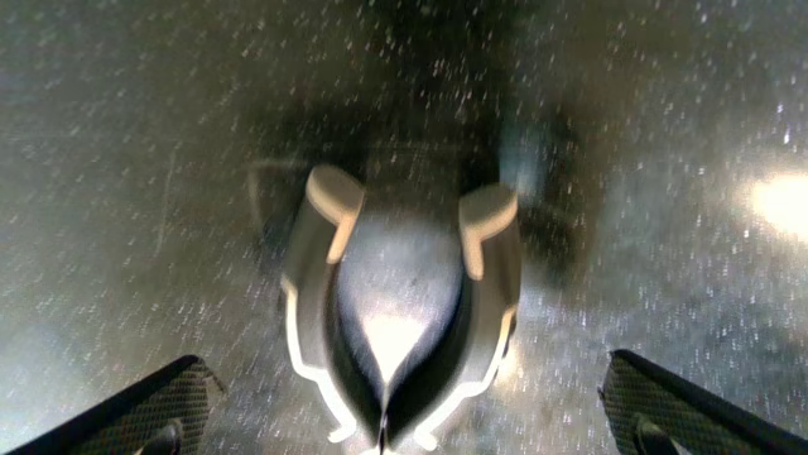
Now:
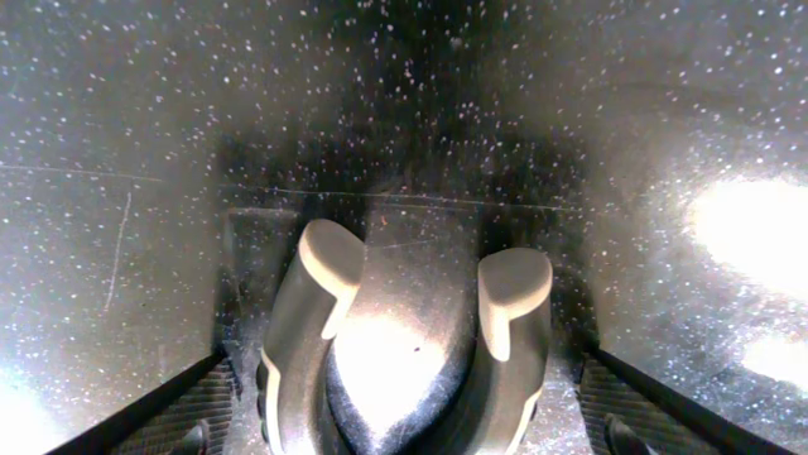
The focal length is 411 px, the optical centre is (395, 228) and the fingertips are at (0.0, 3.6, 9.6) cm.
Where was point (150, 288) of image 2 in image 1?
[191, 234]
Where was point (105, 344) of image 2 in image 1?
[156, 284]
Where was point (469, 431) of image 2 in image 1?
[460, 349]
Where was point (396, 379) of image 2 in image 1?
[399, 310]
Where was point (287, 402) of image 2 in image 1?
[304, 319]
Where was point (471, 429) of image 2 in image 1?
[462, 345]
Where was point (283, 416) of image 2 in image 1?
[302, 332]
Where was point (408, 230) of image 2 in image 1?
[398, 175]
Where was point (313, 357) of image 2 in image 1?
[323, 277]
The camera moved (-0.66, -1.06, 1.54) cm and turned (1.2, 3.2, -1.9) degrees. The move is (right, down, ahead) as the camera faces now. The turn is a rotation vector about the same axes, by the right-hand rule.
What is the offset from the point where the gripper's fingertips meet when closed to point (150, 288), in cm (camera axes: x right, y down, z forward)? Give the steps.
Match in image 1: (191, 234)
Lens distortion: small
Without the rotation = (191, 234) rotated by (-1.2, -3.2, 1.9) degrees = (161, 236)
Parallax in y = 236 − 288 = -52 px
Pixels from centre = 236 − 228 = 8 px
Depth = (focal length × move down − pixels from centre × move ahead) / parallax = (411 × (-1.06) − 8 × 1.54) / (-52) = (-435.66 − 12.32) / (-52) = -447.98 / (-52) = 8.6 cm
Right of the camera = (x − centre x) × depth / focal length = (150 − 395) × 8.6 / 411 = -5.1 cm
Down from the camera = (y − centre y) × depth / focal length = (288 − 228) × 8.6 / 411 = 1.3 cm
From the fingertips = (right, down, depth) − fingertips = (-5.1, 1.3, 8.6) − (0.0, 3.6, 9.6) = (-5.1, -2.3, -1.0) cm
Between the fingers? no
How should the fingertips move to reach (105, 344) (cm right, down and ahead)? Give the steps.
Match in image 1: (156, 284)
Lens distortion: small
Without the rotation = (156, 284) rotated by (-1.2, -3.2, 1.9) degrees = (121, 286)
Parallax in y = 286 − 344 = -58 px
Pixels from centre = 286 − 228 = 58 px
Depth = (focal length × move down − pixels from centre × move ahead) / parallax = (411 × (-1.06) − 58 × 1.54) / (-58) = (-435.66 − 89.32) / (-58) = -524.98 / (-58) = 9.1 cm
Right of the camera = (x − centre x) × depth / focal length = (105 − 395) × 9.1 / 411 = -6.4 cm
Down from the camera = (y − centre y) × depth / focal length = (344 − 228) × 9.1 / 411 = 2.6 cm
From the fingertips = (right, down, depth) − fingertips = (-6.4, 2.6, 9.1) − (0.0, 3.6, 9.6) = (-6.4, -1.0, -0.5) cm
Between the fingers? no
